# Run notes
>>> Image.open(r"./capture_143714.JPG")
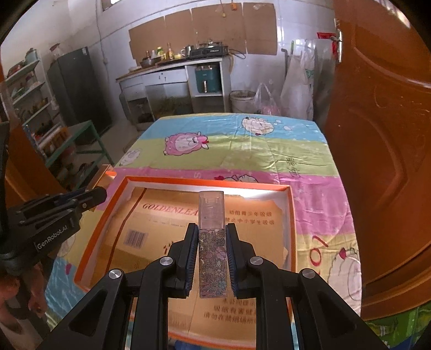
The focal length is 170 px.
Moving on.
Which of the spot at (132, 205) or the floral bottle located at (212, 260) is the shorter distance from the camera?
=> the floral bottle located at (212, 260)
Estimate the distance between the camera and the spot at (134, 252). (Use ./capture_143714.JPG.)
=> 21 centimeters
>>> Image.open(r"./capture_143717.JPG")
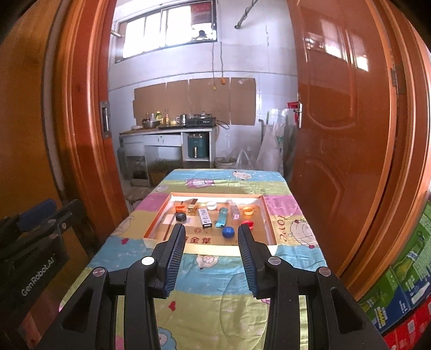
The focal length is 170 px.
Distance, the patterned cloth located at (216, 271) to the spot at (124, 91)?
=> 287 centimeters
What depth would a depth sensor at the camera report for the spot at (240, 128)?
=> 221 centimeters
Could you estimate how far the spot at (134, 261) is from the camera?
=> 31 centimeters
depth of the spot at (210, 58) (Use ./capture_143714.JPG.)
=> 120 centimeters
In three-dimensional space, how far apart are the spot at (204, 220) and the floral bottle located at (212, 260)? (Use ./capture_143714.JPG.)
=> 3 centimeters
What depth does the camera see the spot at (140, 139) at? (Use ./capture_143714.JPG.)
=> 48 centimeters
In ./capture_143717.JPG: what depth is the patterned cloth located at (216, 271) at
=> 30 centimeters
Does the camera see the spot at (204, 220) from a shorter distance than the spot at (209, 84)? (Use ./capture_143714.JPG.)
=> yes
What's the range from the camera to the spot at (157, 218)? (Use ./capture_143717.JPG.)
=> 42 centimeters
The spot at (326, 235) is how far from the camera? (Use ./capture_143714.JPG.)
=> 21 centimeters
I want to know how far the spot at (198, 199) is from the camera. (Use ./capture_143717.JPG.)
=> 54 centimeters
